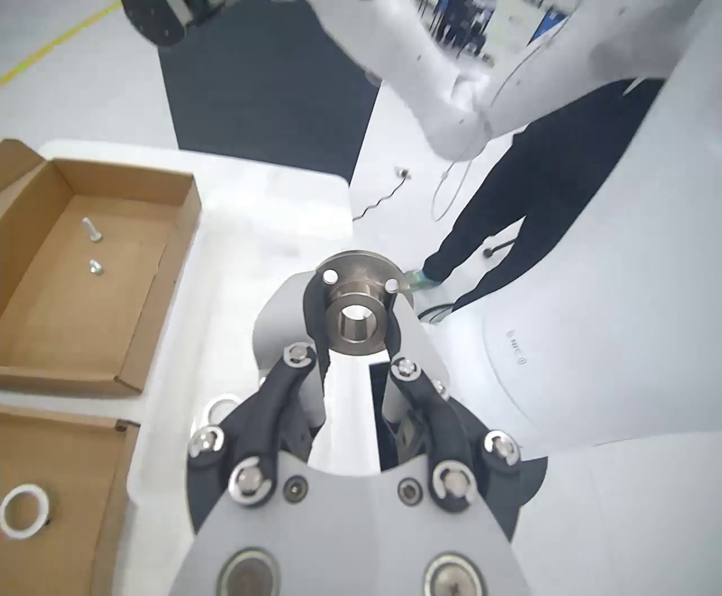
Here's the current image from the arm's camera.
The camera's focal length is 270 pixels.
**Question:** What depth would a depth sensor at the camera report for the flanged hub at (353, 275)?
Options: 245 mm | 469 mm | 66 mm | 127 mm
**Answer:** 127 mm

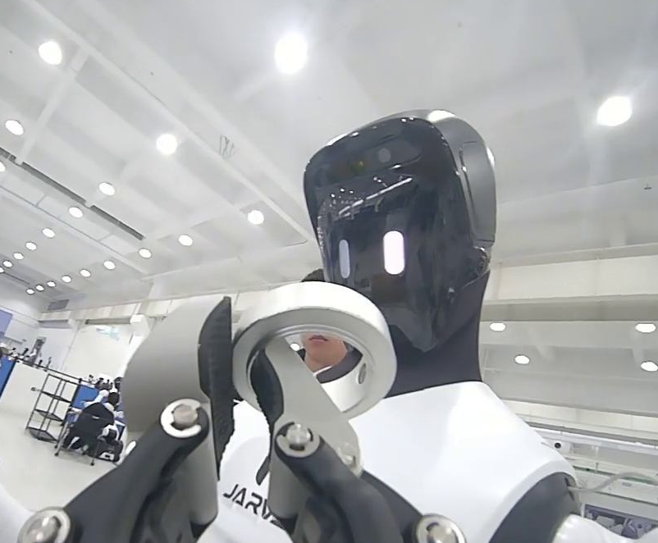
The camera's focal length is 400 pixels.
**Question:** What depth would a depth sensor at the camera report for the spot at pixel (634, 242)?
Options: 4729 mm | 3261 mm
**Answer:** 4729 mm

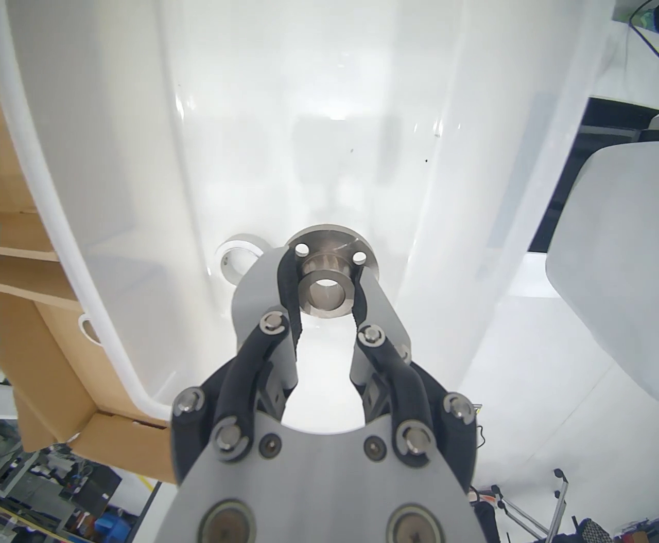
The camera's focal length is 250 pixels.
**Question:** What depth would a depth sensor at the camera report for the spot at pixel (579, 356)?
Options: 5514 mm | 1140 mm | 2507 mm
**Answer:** 1140 mm

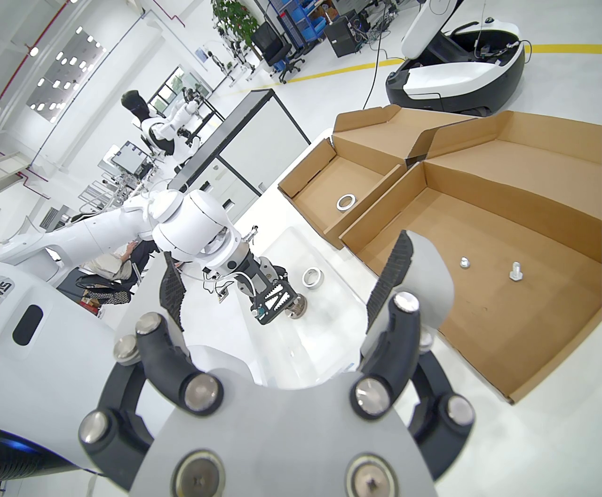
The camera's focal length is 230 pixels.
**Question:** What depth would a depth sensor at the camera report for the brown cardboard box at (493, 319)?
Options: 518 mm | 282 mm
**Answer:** 282 mm

